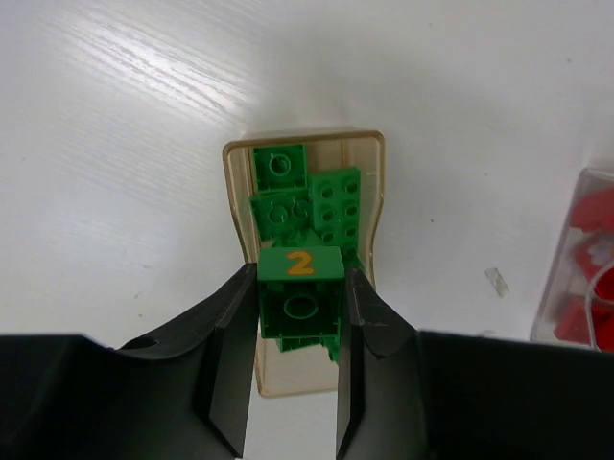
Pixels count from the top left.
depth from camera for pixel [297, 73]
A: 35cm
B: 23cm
B: 23cm
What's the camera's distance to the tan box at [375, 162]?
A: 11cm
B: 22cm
B: 22cm
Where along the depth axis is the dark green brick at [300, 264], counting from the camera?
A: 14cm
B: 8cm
A: 14cm
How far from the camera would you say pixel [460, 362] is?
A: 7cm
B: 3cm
B: 3cm
